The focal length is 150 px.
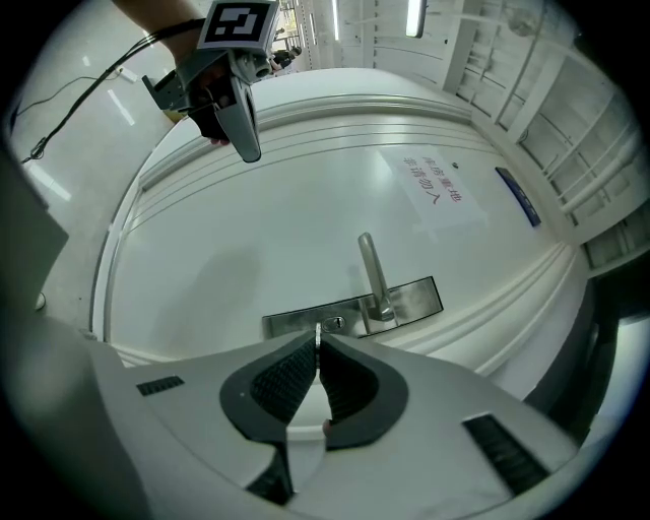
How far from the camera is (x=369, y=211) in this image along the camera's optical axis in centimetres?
33.1

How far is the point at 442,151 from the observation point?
410mm

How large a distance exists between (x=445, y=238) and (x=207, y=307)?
21.80 inches

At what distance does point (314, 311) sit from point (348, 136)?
1.819 feet

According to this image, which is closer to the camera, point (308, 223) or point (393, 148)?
point (308, 223)

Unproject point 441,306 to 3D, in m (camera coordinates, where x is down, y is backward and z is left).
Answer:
(0.094, -0.247, -0.228)

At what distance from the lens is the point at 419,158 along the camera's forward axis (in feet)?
1.285

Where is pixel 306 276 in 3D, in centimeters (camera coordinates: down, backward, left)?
(3.6, -28.9, 3.3)

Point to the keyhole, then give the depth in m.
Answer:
(335,323), 0.250 m

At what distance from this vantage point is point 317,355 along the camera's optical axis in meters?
0.099

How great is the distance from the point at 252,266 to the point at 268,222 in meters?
0.107

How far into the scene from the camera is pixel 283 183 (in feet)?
1.240

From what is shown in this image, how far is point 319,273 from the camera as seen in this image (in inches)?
11.41

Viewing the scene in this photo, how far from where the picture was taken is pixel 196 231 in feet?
1.151

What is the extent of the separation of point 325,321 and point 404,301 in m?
0.149

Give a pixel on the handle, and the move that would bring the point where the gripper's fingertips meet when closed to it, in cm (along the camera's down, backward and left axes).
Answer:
(373, 274), offset (-2.8, -11.0, -7.9)

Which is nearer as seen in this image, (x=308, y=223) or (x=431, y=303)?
(x=431, y=303)

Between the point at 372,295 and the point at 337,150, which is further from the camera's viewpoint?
the point at 337,150

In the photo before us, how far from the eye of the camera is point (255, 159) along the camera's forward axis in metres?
0.168
